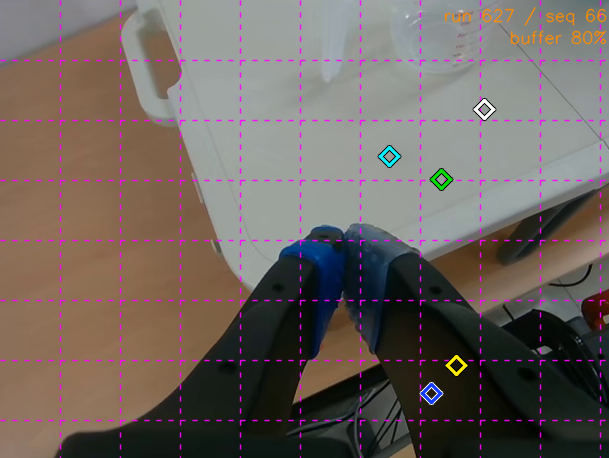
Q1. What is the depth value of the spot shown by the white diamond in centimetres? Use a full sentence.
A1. The distance between the lens and the spot shown by the white diamond is 31.1 cm.

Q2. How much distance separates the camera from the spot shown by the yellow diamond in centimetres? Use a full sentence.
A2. The camera is separated from the spot shown by the yellow diamond by 7.4 cm.

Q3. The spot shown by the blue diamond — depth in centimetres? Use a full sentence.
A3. The depth at the spot shown by the blue diamond is 8.4 cm.

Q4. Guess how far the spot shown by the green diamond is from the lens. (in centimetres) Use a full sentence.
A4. Along the camera's viewing axis, the spot shown by the green diamond is 29.6 cm out.

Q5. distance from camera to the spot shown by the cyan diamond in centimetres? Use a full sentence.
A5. The spot shown by the cyan diamond sits 30.8 cm from the camera.

